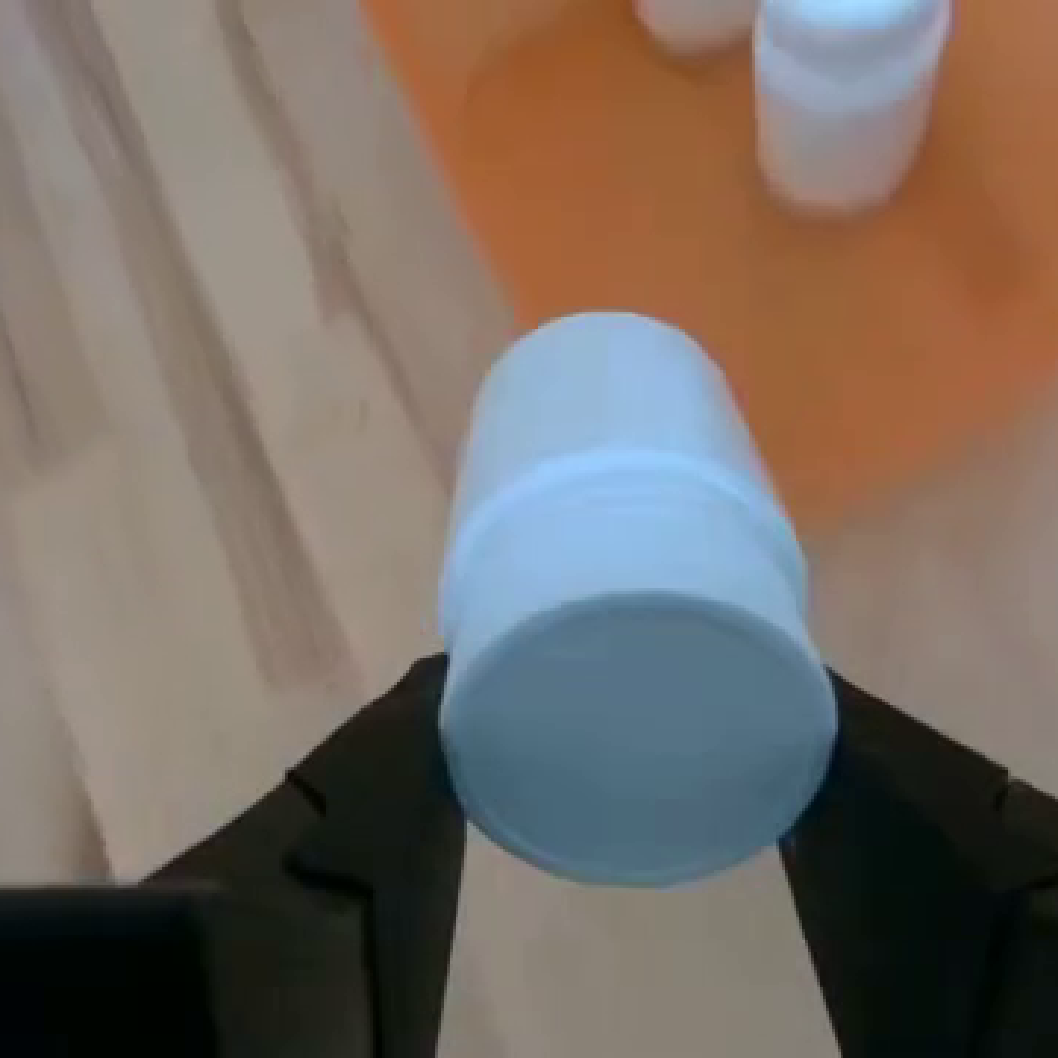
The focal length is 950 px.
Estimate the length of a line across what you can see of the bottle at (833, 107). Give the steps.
True size ≈ 3.7 cm
Edge pixels: (756, 107), (927, 107)
Size in pixels = 927 − 756 = 171 px
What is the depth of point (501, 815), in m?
0.083
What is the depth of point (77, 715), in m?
0.287
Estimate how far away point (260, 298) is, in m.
0.293
